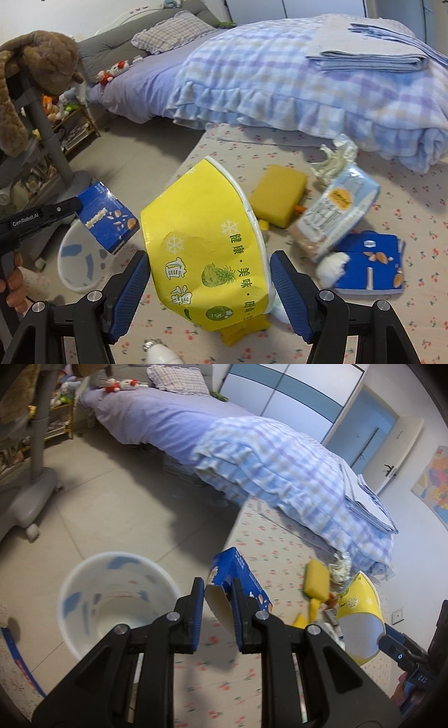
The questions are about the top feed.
Seen from the camera, which is farther off, the yellow paper bowl near <203, 243> or point <44, 165>? Answer: point <44, 165>
depth of point <258, 292> Answer: 0.100 m
I'd like the distance from the camera to point <314, 198>. Answer: 0.294 m
I'd like the distance from the camera to point <360, 56>. Answer: 0.230 m
